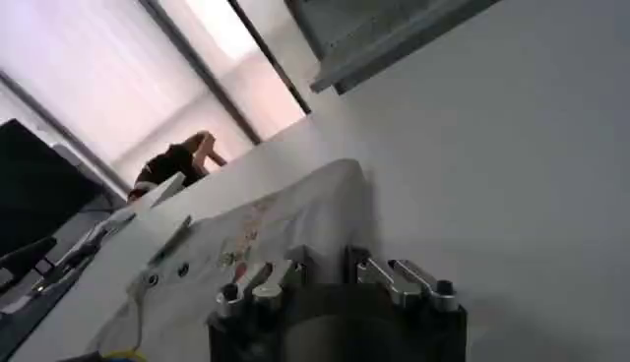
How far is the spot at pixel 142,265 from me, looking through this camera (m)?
0.511
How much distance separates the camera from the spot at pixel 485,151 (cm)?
23.1
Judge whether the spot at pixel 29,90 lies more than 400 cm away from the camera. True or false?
False
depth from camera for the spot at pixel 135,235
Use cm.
70.9
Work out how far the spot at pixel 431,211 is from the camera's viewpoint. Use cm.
21.9
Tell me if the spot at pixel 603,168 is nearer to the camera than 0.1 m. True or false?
False
